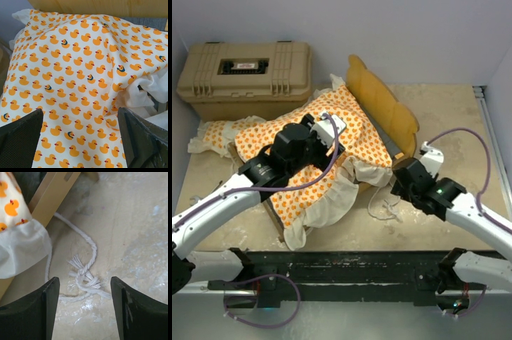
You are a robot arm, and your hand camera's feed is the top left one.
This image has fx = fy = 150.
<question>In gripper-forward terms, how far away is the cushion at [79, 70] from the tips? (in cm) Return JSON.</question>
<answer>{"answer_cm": 12}</answer>
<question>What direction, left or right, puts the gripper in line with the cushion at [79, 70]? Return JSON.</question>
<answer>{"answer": "left"}</answer>
